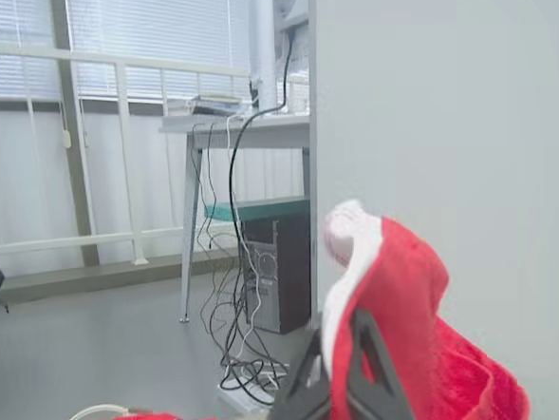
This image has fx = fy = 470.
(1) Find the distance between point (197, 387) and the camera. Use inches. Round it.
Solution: 57 in.
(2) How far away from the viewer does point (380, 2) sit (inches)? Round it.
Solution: 32 in.
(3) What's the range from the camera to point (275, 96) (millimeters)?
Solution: 1328 mm.
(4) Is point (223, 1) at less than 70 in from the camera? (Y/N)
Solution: N.
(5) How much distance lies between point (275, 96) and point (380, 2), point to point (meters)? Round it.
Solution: 0.55 m.
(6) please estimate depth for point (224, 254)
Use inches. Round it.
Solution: 116 in.
